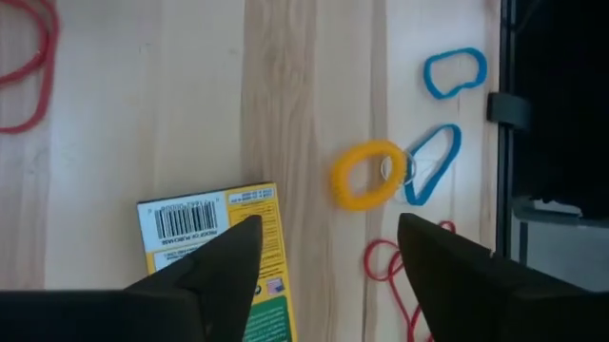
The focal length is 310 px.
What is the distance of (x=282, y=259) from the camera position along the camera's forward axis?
175mm

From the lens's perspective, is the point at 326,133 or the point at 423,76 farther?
the point at 423,76

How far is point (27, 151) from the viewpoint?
0.135m

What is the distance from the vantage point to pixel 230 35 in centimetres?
17.3

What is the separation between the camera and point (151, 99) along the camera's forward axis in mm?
156

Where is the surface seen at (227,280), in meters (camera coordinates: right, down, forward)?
(-0.018, 0.025, 0.071)

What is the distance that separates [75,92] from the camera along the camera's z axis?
14.3 centimetres

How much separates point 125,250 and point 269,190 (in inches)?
3.06

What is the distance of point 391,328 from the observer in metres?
0.223

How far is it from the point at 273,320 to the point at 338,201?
0.266ft

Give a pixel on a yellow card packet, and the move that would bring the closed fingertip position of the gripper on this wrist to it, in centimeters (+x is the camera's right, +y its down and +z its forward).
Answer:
(272, 241), offset (-2.9, 1.9, 6.3)

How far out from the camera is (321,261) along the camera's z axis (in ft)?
0.649

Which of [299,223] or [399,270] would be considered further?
[399,270]

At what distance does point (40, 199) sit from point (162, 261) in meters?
0.060

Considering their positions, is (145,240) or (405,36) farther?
(405,36)

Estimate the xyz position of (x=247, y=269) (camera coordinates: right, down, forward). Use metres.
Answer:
(-0.016, 0.026, 0.085)

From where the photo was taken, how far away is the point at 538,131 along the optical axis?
292mm

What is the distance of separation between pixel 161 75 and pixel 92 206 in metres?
0.073
